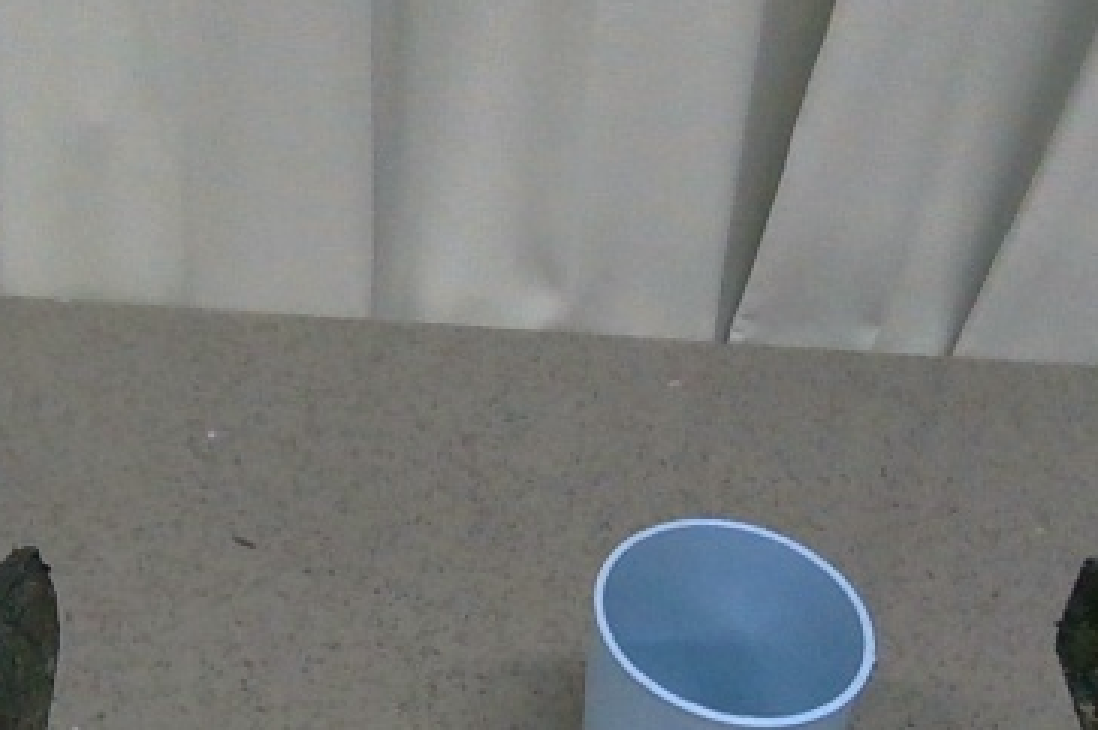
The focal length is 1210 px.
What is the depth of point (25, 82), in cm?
59.5
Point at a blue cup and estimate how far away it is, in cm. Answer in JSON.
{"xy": [731, 656], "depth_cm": 39.0}
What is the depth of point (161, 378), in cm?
59.9
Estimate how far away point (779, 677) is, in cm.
37.8
